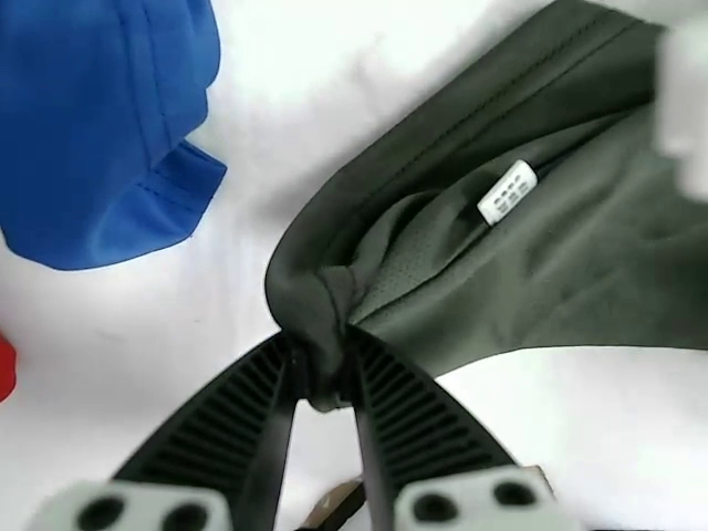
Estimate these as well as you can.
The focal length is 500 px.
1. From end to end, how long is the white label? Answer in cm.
Roughly 1.9 centimetres.
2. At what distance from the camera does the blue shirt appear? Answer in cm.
Roughly 12.6 centimetres.
